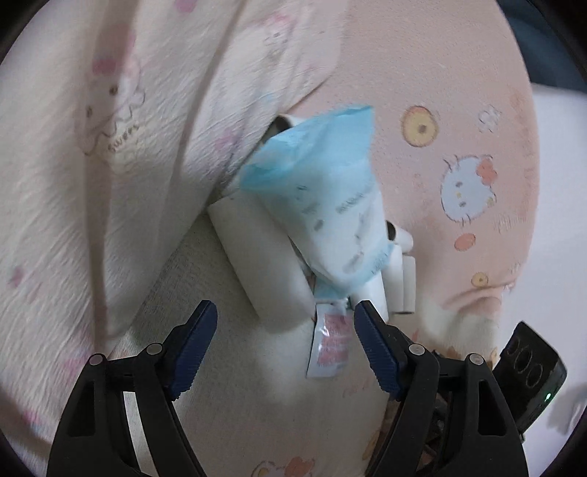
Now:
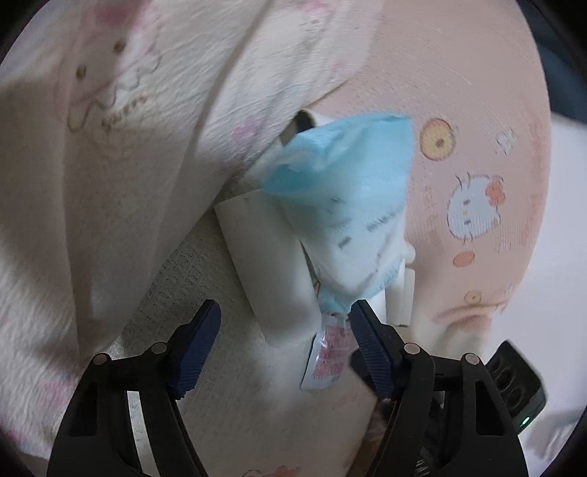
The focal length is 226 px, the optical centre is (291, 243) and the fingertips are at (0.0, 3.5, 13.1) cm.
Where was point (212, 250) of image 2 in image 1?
[209, 248]
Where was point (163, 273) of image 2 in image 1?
[166, 271]
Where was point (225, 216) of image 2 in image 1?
[216, 216]
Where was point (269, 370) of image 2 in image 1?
[272, 357]
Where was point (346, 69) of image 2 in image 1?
[319, 72]
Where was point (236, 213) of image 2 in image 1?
[225, 213]
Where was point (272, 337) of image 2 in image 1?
[270, 323]
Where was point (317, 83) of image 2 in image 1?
[291, 89]
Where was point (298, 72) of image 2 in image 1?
[268, 83]
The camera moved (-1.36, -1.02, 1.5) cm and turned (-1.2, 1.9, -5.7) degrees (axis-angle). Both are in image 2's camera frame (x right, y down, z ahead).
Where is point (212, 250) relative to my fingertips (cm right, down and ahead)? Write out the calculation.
Match in image 1: (209, 248)
Lens distortion: small
With the camera's turn undone = (209, 248) rotated by (1.2, -1.9, 5.7) degrees = (201, 235)
Disparity in y = 235 − 250 = -15 px
Pixels from centre = 235 − 243 = -8 px
Depth = (focal length × move down − pixels from centre × move ahead) ÷ disparity = (226 × (-1.02) − (-8) × 1.5) ÷ (-15) = (-230.52 − (-12)) ÷ (-15) = -218.52 ÷ (-15) = 14.6 cm
Right of the camera ≈ -5.3 cm
Down from the camera ≈ 0.5 cm
From the fingertips = (right, down, depth) − fingertips = (-5.3, 0.5, 14.6) − (0.0, 3.5, 13.1) = (-5.3, -3.0, 1.5) cm
Between the fingers? no
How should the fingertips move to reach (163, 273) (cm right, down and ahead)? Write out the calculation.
Match in image 1: (166, 271)
Lens distortion: too large to triangulate
Estimated depth ≈ 11.3 cm
Right of the camera ≈ -7.3 cm
Down from the camera ≈ 1.7 cm
From the fingertips = (right, down, depth) − fingertips = (-7.3, 1.7, 11.3) − (0.0, 3.5, 13.1) = (-7.3, -1.8, -1.8) cm
Between the fingers? no
